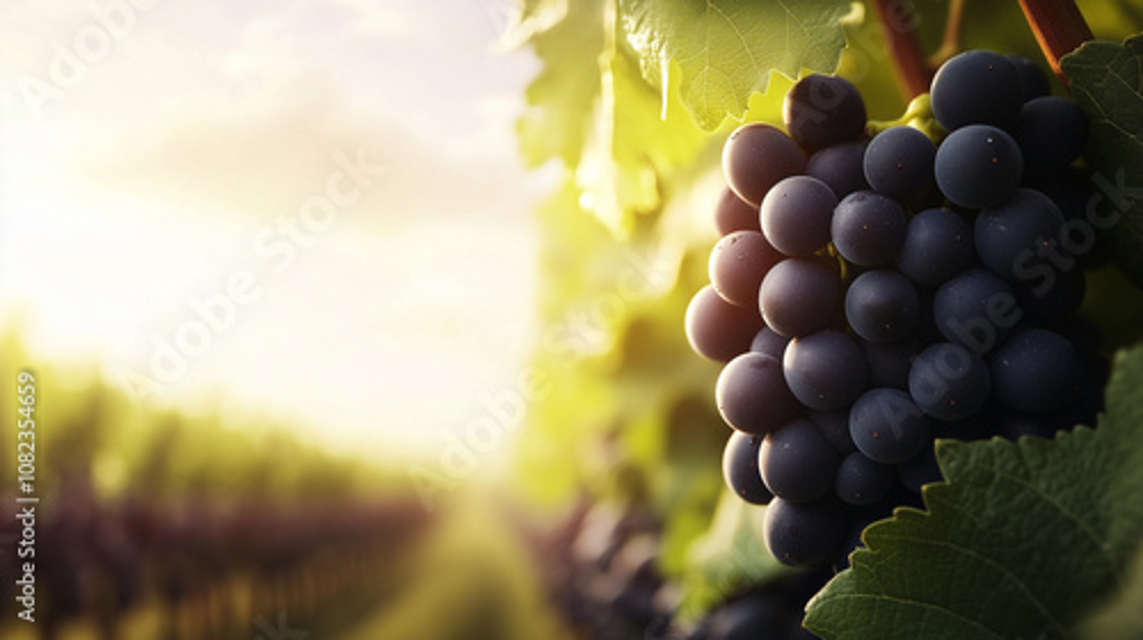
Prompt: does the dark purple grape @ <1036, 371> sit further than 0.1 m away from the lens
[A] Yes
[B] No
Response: A

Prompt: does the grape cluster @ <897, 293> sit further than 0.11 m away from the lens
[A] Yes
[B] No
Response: A

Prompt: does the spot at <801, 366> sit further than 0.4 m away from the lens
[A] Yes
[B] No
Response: B

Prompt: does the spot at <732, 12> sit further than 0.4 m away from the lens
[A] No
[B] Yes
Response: A

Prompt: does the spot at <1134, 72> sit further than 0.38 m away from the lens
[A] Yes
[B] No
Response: B

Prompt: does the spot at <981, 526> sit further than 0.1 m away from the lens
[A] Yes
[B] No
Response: A

